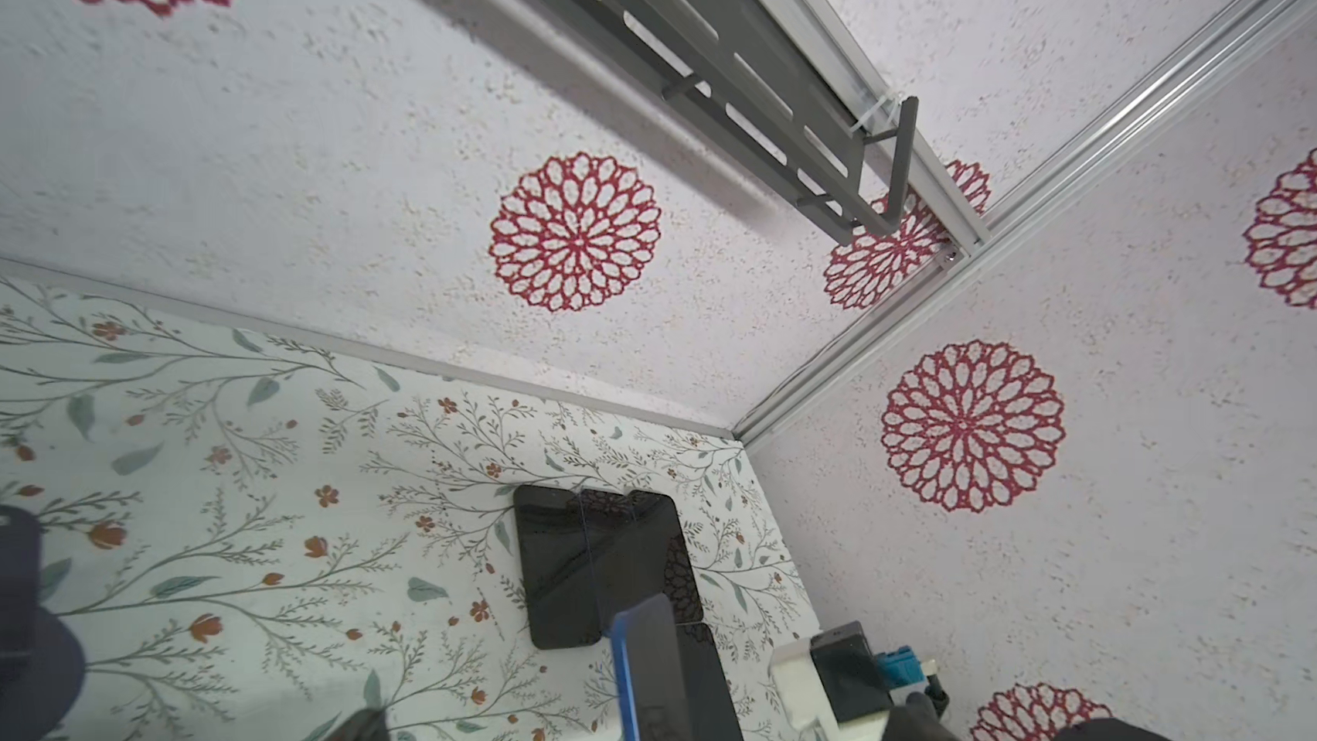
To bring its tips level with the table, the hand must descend 30.4 cm.
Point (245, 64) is 17.4 cm above the table.
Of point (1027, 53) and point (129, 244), point (1027, 53) is higher.
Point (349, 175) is 12.9 cm above the table.
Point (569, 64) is 27.8 cm above the table.
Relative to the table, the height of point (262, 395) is 0.0 cm.
